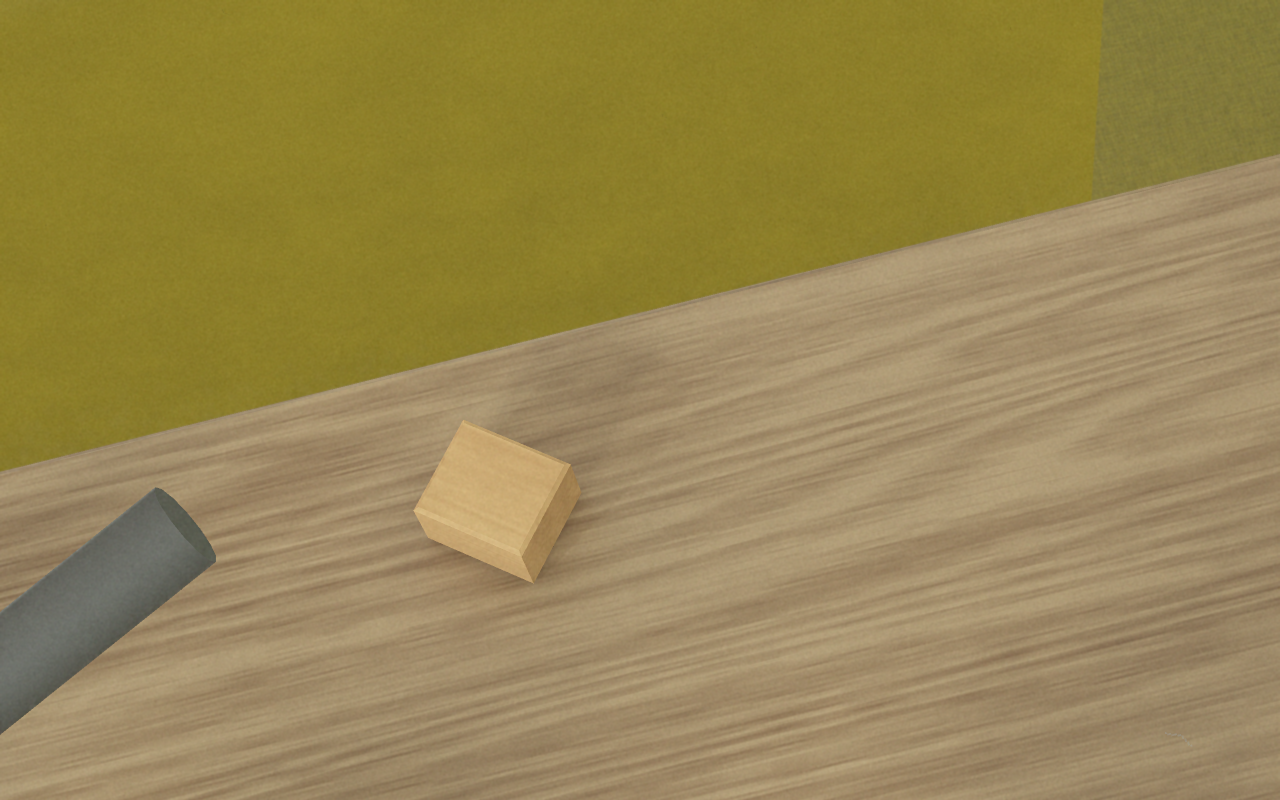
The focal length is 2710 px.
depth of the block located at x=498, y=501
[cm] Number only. 66.2
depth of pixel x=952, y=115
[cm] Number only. 131.1
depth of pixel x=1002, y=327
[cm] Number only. 68.7
